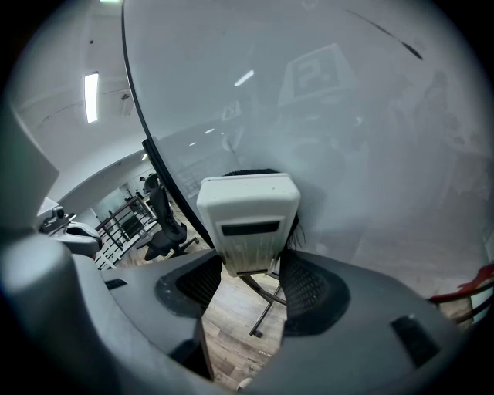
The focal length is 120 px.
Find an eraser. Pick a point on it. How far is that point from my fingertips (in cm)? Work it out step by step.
Where the fingertips would meet: at (241, 249), depth ≈ 10.7 cm
Eraser: at (248, 220), depth ≈ 6.8 cm
Forward = object depth - fingertip depth = 6.8 - 10.7 = -3.9 cm
Right of the fingertips ≈ 0.7 cm
Down from the fingertips ≈ -3.8 cm
Straight-line distance = √(forward² + right² + down²) = √((-3.9)² + 0.7² + (-3.8)²) = 5.5 cm
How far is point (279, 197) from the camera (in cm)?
6.2
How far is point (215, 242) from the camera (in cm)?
7.8
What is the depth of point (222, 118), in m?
0.08
